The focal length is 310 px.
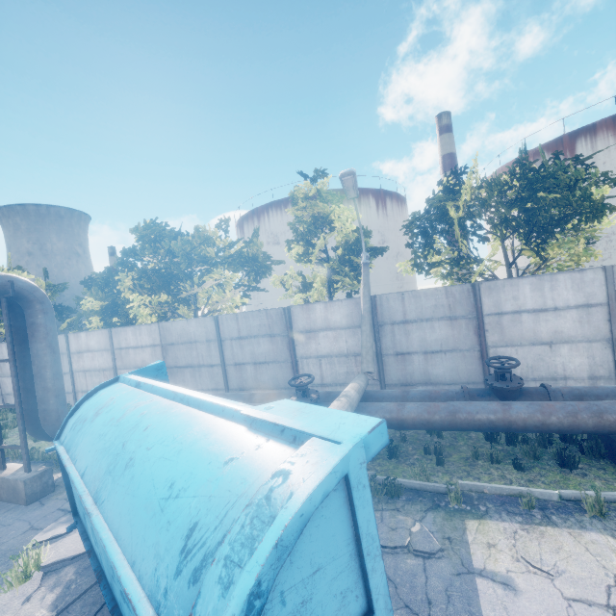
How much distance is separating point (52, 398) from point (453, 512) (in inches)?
369

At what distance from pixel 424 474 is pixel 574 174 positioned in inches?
445

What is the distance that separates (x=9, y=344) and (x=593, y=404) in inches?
486

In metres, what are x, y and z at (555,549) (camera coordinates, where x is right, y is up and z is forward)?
(3.32, -3.23, 4.13)

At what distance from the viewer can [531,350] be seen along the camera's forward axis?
8273 millimetres

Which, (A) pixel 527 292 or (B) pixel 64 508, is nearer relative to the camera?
(B) pixel 64 508

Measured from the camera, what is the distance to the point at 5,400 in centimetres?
1662

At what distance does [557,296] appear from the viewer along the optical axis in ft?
26.2

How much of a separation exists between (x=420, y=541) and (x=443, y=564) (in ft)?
1.37

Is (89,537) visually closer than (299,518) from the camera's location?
No

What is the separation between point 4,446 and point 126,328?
249 inches

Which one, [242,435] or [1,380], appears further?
[1,380]

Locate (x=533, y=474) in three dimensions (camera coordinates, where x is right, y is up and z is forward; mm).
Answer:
(4285, -3152, 5848)

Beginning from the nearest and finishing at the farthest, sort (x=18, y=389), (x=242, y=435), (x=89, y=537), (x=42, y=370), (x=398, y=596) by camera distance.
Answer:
(x=242, y=435)
(x=398, y=596)
(x=89, y=537)
(x=18, y=389)
(x=42, y=370)

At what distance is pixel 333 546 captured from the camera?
1788mm

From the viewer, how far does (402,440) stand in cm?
769

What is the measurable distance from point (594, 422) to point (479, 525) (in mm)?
2832

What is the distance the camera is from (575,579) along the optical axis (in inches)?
147

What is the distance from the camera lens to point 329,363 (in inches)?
404

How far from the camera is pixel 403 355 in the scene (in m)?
9.44

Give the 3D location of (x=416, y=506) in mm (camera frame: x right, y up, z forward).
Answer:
(1866, -3426, 5309)

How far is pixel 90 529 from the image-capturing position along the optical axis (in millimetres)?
4051

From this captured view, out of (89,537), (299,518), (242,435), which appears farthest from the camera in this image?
(89,537)
